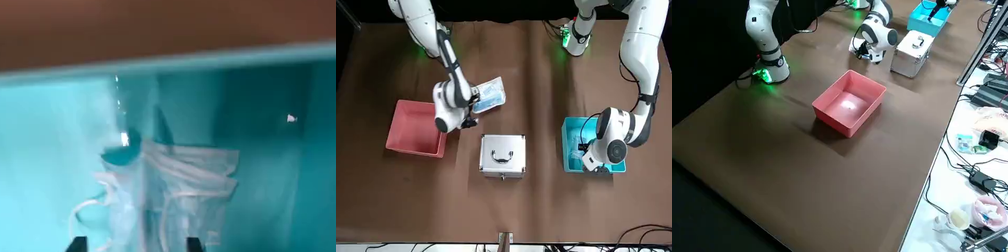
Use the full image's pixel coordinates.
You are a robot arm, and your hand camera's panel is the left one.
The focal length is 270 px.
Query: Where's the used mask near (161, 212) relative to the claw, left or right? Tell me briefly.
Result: Right, as far as I can tell.
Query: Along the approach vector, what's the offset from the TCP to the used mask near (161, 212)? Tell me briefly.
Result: Roughly 4.6 cm ahead of the tips.
